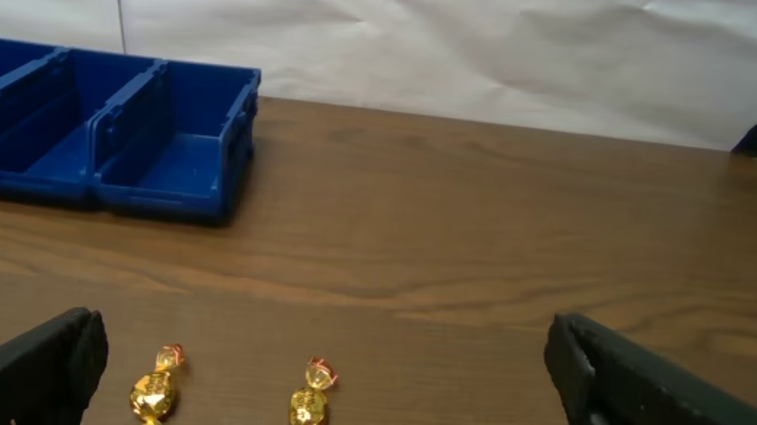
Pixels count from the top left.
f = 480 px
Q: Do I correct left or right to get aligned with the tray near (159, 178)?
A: Easy: left.
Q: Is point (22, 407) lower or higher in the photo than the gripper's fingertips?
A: In the photo, point (22, 407) appears lower than the gripper's fingertips.
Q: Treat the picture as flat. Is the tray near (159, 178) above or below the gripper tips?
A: In the picture, the tray near (159, 178) is above the gripper tips.
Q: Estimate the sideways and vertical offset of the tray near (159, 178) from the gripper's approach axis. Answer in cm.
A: Move 16.1cm to the left and 13.9cm down.
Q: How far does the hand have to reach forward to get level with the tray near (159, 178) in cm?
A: Close to 29.9cm.
